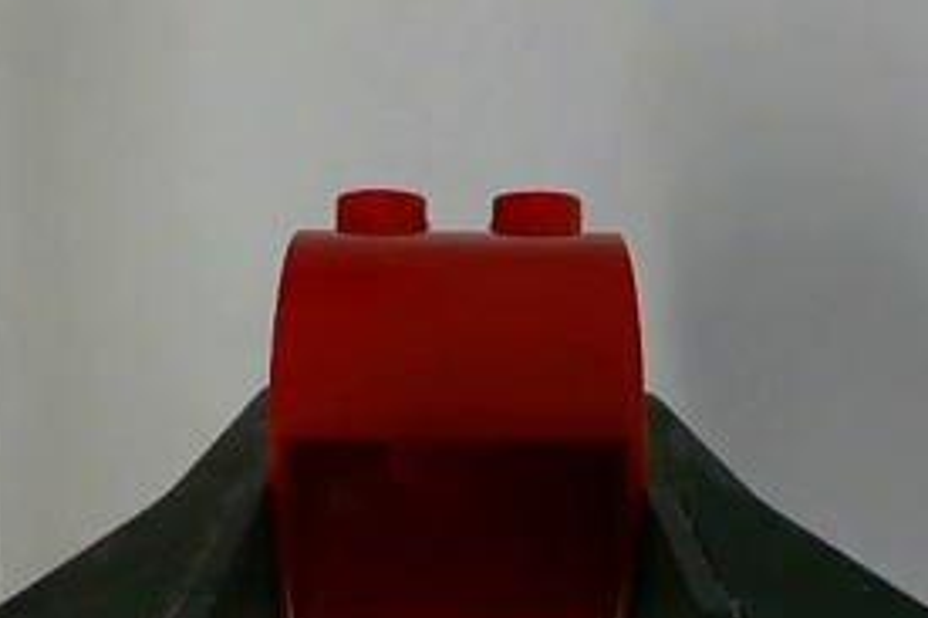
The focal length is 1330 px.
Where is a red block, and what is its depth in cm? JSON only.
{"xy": [453, 373], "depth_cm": 11.4}
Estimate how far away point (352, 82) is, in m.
0.37
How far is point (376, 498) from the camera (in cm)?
11.5
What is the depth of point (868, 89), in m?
0.30
